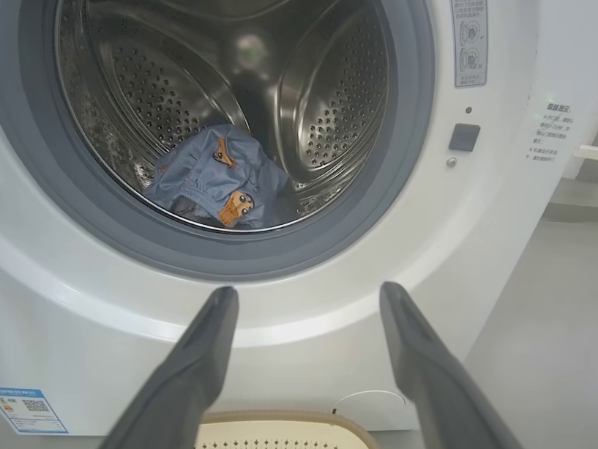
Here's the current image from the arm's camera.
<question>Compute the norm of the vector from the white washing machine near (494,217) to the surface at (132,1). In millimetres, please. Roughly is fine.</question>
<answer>They're about 541 millimeters apart.</answer>
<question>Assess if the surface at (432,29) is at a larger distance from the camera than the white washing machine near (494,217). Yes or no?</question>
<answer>No.</answer>
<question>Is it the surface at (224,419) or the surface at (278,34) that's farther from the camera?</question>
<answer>Looks like the surface at (278,34).</answer>
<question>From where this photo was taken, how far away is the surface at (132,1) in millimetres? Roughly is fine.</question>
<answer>Looks like 502 millimeters.</answer>
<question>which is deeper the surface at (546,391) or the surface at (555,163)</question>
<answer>It would be the surface at (546,391).</answer>
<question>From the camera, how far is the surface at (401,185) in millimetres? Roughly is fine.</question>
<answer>Roughly 304 millimeters from the viewpoint.</answer>
